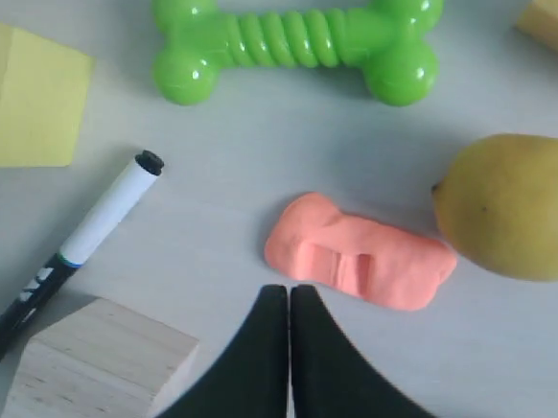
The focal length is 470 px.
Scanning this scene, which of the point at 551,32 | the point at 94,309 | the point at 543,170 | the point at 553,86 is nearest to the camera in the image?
the point at 543,170

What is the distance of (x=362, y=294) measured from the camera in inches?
9.27

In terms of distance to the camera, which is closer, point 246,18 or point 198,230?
point 246,18

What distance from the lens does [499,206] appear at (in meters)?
0.17

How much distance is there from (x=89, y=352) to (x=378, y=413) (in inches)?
7.06

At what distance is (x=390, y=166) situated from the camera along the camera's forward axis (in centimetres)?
23.3

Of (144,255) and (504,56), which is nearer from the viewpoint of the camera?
(504,56)

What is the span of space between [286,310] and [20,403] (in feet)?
0.55

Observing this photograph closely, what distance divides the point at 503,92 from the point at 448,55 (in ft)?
0.10

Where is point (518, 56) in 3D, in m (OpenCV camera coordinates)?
(0.112, -0.071, 0.218)

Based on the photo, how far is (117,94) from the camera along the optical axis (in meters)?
0.25

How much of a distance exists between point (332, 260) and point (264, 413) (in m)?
0.17

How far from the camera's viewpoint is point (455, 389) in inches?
9.41

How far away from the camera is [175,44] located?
0.22 metres

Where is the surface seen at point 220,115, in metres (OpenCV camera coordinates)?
(-0.030, -0.049, 0.245)

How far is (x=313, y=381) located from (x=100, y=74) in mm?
228

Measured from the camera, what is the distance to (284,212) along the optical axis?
0.788 ft

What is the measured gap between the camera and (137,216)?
258mm

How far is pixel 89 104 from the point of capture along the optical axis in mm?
256

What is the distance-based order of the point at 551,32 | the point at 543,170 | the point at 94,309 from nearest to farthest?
the point at 543,170, the point at 551,32, the point at 94,309

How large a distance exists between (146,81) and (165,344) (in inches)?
5.38

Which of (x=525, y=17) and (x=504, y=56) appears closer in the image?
(x=525, y=17)

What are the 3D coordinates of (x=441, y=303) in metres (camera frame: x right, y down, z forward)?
(0.080, 0.046, 0.235)
